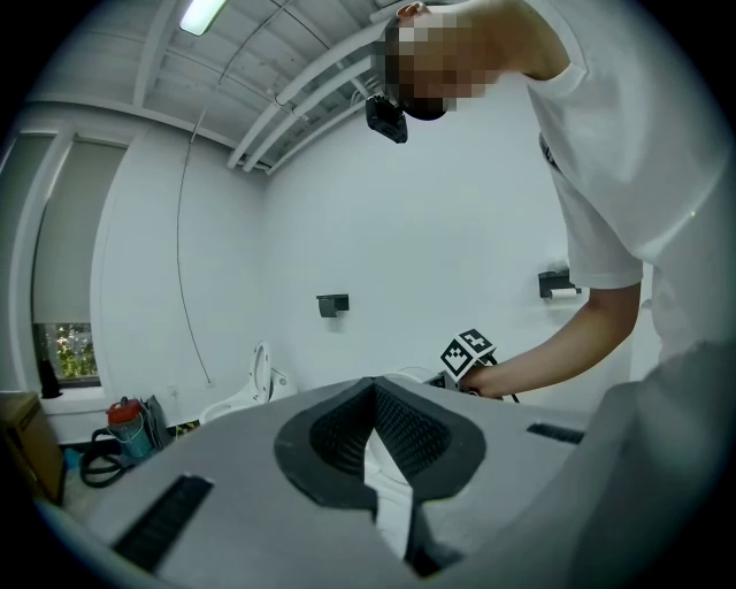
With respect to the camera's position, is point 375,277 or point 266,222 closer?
point 375,277

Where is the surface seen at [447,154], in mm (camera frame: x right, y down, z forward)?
(425, -730, 740)

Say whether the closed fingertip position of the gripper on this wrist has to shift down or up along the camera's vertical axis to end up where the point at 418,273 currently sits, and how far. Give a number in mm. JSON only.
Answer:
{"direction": "up", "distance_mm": 142}

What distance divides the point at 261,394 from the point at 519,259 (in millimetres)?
1569

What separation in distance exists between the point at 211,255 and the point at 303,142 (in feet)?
4.451

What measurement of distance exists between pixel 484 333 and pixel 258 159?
235.7 centimetres

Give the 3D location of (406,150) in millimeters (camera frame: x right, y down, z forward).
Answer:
(228, -845, 860)

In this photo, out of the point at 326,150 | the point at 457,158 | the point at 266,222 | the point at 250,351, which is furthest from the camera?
the point at 266,222

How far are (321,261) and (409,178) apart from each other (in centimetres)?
77.1

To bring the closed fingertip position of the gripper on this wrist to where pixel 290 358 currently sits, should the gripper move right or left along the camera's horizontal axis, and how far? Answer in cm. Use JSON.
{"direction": "left", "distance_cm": 68.1}

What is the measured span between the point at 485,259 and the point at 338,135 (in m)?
1.480

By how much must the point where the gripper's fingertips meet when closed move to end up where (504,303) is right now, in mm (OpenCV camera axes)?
(571, -3, 520)

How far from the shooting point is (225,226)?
54.24 inches

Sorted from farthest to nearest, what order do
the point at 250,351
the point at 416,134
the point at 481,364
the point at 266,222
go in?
the point at 266,222, the point at 250,351, the point at 416,134, the point at 481,364

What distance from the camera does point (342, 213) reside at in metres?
1.096

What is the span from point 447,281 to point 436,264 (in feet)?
0.322

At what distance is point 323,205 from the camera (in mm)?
1194

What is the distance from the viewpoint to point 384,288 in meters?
0.927

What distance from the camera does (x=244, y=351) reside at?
1441mm

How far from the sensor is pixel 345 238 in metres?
1.074

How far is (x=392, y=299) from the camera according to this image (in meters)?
0.901

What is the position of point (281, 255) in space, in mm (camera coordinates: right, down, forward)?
(-788, -320, 1464)

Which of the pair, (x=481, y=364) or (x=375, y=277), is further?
(x=375, y=277)

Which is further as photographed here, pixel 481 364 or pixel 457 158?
pixel 457 158

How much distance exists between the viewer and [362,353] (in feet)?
3.257

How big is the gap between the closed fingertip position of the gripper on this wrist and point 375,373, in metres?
0.936

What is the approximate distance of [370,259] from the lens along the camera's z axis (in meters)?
0.975
